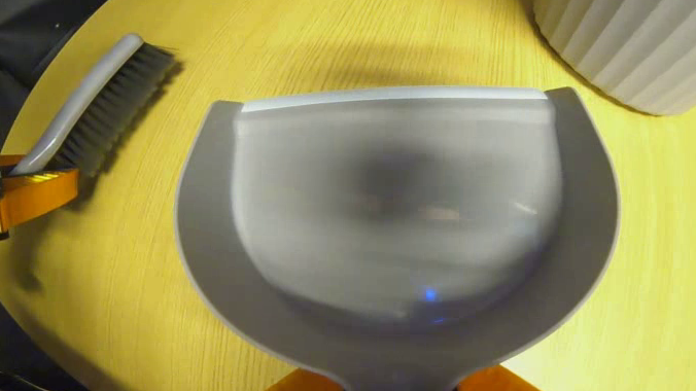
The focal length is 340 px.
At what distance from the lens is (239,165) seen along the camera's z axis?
7.01 inches

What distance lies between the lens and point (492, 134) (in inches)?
6.02

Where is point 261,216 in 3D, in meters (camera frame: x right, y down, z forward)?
(-0.046, 0.012, 0.168)

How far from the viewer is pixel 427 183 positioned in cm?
15.6

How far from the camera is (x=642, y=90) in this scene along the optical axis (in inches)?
5.83

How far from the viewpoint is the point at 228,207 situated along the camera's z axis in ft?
0.550

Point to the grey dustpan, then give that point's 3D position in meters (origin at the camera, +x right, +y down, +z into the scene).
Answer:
(393, 205), at (0.022, 0.005, 0.158)

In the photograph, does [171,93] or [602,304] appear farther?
[171,93]

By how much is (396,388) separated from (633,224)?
0.626ft

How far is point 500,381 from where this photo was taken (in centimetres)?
9.1

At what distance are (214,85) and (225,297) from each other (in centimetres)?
20.0

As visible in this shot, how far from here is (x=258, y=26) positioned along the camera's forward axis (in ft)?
0.843

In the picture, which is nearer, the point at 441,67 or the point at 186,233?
the point at 186,233

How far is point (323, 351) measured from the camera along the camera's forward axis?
11.8 centimetres

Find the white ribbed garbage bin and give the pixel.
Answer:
[661, 9]

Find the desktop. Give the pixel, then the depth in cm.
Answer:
[661, 256], 14.5 cm

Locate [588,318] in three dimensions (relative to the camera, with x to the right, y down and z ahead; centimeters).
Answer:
(14.3, 8.6, 14.6)

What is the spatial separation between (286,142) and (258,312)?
0.326 ft

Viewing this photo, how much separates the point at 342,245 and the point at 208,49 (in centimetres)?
24.4

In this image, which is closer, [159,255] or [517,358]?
[517,358]

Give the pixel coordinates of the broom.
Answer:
(95, 102)
